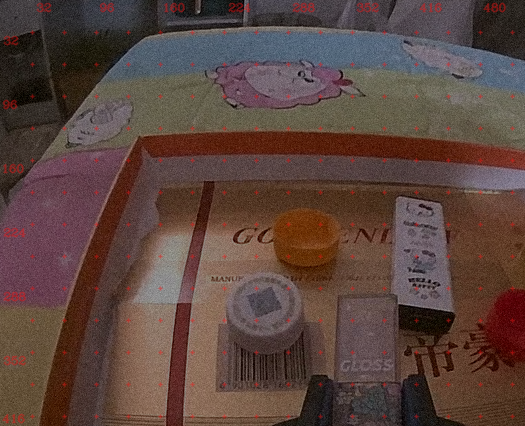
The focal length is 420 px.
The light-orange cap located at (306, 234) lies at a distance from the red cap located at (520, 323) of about 102 millimetres.
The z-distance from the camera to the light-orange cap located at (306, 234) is 189 millimetres.
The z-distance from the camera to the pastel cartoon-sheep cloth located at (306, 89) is 341 millimetres.
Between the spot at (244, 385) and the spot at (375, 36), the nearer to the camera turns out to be the spot at (244, 385).
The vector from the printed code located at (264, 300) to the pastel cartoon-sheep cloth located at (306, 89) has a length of 234 millimetres.
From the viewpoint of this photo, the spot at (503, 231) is 203 millimetres away.
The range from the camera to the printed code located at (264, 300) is 154 millimetres.
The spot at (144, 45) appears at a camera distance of 460 millimetres.
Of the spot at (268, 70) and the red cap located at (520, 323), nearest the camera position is the red cap located at (520, 323).
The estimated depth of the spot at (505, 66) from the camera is 439 millimetres.
